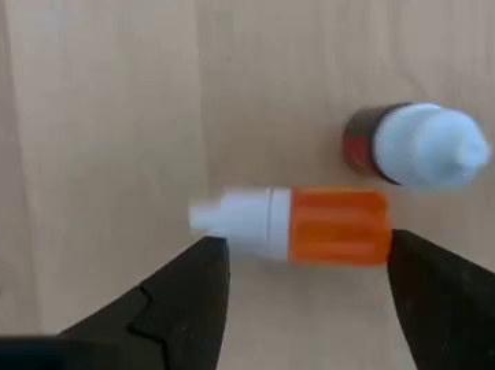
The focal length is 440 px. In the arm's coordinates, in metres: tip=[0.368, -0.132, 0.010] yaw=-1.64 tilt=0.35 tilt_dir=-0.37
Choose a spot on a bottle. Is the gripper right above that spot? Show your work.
Bottle: pixel (309, 224)
Where the gripper would land: (310, 246)
Gap right in the picture ≈ -0.004 m
Gap up in the picture ≈ 0.008 m
Picture right, in the arm's axes = (cos(yaw), sin(yaw)) = (cos(-1.64), sin(-1.64)) = (-0.069, -0.998)
Picture up, in the arm's axes = (-sin(yaw), cos(yaw)) = (0.998, -0.069)
Move = gap right × picture right + gap up × picture up = -0.004 × (-0.069, -0.998) + 0.008 × (0.998, -0.069) = (0.008, 0.003) m
Goal = tip + move = (0.368, -0.132) + (0.008, 0.003) = (0.376, -0.129) m
Length of the move = √(0.008² + 0.003²) = 0.009 m
Lined up (within 0.02 m)? 0.009 < 0.02, so yes
